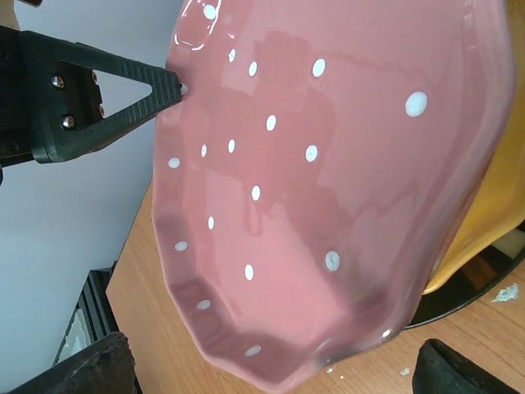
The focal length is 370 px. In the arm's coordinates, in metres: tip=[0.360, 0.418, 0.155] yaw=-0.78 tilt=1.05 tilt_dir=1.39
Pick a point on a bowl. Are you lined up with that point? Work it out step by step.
Bowl: pixel (323, 152)
Going straight down, the gripper lands at: (313, 348)
Offset right in the image ~ 0.005 m
Offset up in the image ~ 0.062 m
Image right, in the arm's axes = (cos(yaw), sin(yaw)) = (cos(-0.78), sin(-0.78)) = (0.711, -0.703)
Image up, in the arm's axes = (-sin(yaw), cos(yaw)) = (0.703, 0.711)
Move = offset right * image right + offset up * image up = 0.005 * (0.711, -0.703) + 0.062 * (0.703, 0.711) = (0.047, 0.041) m
New position = tip + move = (0.360, 0.418) + (0.047, 0.041) = (0.407, 0.459) m
Length of the move = sqrt(0.047**2 + 0.041**2) = 0.062 m
Lined up (within 0.02 m)? 0.062 >= 0.02, so no
